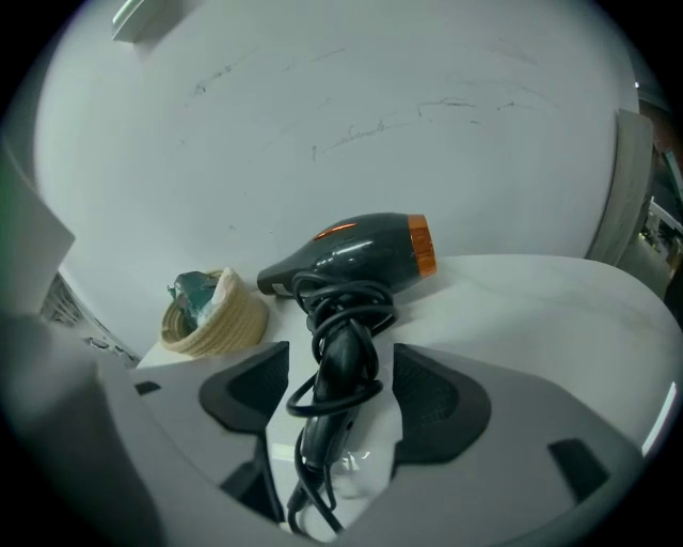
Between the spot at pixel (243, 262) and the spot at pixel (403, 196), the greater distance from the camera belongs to the spot at pixel (243, 262).
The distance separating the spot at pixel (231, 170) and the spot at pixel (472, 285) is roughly thirteen inches.
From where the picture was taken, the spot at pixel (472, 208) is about eight inches away.
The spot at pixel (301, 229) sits eight inches from the camera.
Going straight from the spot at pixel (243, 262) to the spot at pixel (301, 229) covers five inches.
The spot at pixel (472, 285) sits six inches from the camera.
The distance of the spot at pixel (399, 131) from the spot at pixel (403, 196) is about three inches.
